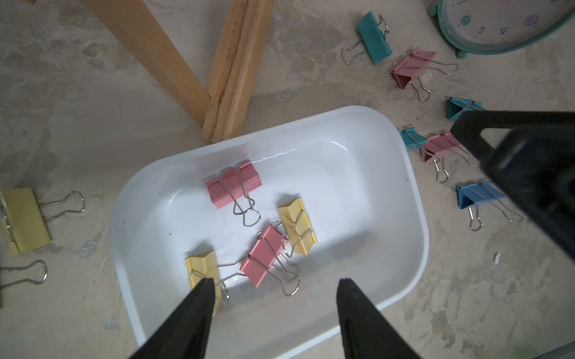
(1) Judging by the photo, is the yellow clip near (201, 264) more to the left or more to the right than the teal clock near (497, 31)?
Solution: left
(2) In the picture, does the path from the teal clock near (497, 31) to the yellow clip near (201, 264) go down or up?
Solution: down
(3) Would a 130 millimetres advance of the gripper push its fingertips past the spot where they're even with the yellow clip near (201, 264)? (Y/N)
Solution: Y
